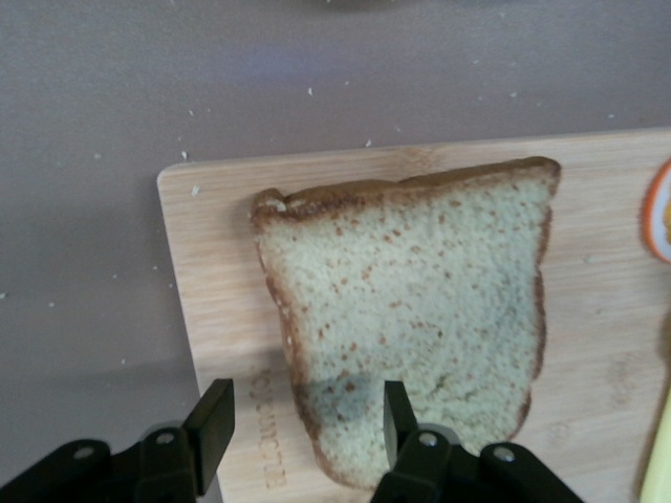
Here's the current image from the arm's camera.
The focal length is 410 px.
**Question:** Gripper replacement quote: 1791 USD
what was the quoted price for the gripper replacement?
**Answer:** The quote was 1791 USD.

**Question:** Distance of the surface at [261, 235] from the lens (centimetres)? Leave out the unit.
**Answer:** 14.2

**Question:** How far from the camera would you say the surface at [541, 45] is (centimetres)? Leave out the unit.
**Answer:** 16.6

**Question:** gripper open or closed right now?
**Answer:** Open

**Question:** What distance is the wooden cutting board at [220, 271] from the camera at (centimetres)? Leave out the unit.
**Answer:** 15.8

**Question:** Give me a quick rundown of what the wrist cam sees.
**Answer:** A slice of bread with a brown crust lies on a light wooden board, which sits on a grey surface with small crumbs scattered on it. Two black gripper fingers reach in from the bottom edge. At the right edge, part of a round white item with an orange rim and part of a pale yellow-green object are visible.

